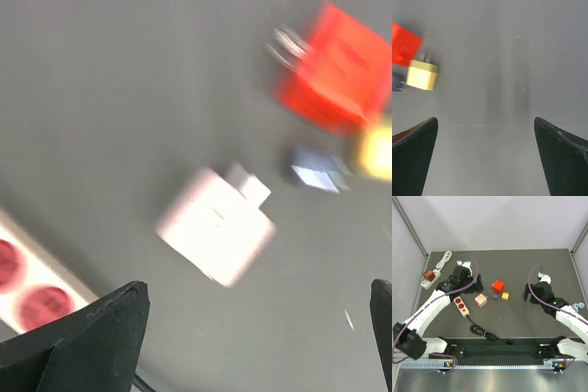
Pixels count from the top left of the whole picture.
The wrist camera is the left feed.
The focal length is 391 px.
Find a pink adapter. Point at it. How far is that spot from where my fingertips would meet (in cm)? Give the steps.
Where the fingertips would meet: at (258, 290), depth ≈ 14.9 cm
Pink adapter: at (218, 225), depth ≈ 26.5 cm
Ahead = object depth - fingertip depth = 26.5 - 14.9 = 11.6 cm
Right of the fingertips ≈ -2.6 cm
Down from the fingertips ≈ -2.9 cm
Distance = √(ahead² + right² + down²) = √(11.6² + (-2.6)² + (-2.9)²) = 12.2 cm
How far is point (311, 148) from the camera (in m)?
0.338
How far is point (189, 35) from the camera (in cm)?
30.0
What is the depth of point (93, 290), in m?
0.298
